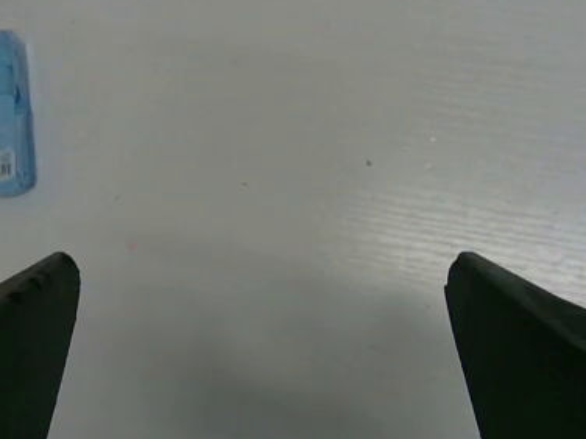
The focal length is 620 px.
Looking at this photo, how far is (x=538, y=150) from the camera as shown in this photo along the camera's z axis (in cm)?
25.3

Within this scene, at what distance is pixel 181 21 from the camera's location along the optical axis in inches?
11.22

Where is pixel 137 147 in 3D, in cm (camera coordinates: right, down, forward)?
(-7.2, -3.4, 28.1)

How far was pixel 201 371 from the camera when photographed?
0.266 meters

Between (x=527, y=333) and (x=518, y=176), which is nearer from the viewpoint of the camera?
(x=527, y=333)

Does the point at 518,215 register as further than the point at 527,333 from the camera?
Yes

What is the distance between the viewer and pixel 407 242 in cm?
25.7

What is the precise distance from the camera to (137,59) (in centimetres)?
28.6

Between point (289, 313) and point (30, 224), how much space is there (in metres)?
0.130

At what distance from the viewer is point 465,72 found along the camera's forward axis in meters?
0.261

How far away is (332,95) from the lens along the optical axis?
0.269 meters

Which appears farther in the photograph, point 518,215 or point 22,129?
point 22,129

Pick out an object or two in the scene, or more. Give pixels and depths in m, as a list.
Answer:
- blue stick (7,112): 0.282 m

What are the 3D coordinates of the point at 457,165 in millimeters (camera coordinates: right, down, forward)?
(68, -23, 257)

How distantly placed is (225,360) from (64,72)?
158mm

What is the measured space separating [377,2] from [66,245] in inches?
7.13

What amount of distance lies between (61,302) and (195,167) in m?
0.147

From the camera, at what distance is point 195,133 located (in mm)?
278
